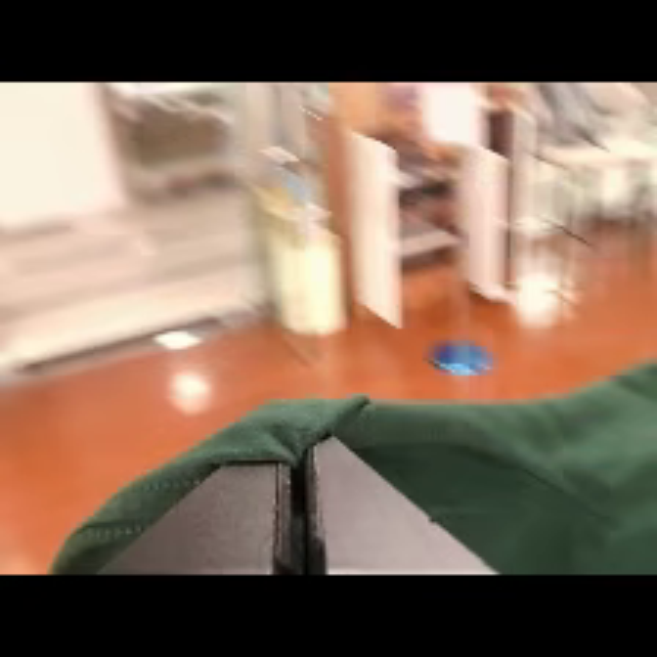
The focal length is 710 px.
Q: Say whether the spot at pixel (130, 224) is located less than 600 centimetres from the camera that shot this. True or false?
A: True.
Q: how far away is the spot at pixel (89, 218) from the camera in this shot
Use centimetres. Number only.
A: 245.3
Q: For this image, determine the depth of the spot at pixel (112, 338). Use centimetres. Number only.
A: 266.7
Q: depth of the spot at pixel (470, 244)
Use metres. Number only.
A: 2.806
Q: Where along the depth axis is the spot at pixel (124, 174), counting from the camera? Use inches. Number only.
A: 95.9
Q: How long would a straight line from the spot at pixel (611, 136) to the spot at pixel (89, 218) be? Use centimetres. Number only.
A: 202.3
